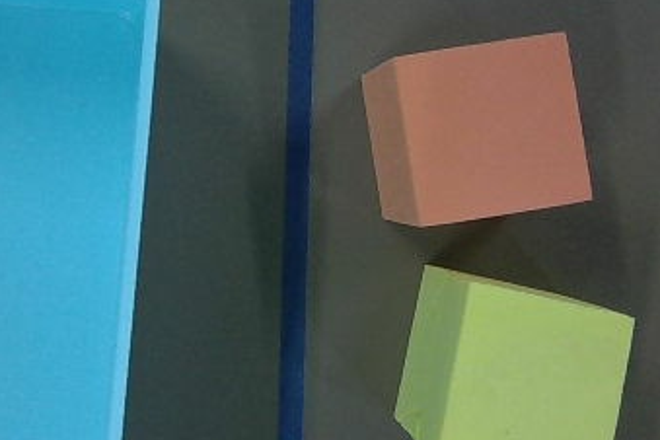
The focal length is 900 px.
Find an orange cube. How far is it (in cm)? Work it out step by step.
Position in the image: (476, 127)
Edge pixels: (462, 48), (489, 215)
Size in pixels = sqrt((489 - 462)**2 + (215 - 48)**2) = 169 px
True size ~ 6.0 cm
Depth = focal length * true size / size in pixels = 900 * 6.0 / 169 = 32.0 cm
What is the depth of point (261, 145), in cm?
37.3
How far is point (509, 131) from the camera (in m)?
0.32
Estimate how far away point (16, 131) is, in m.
0.37
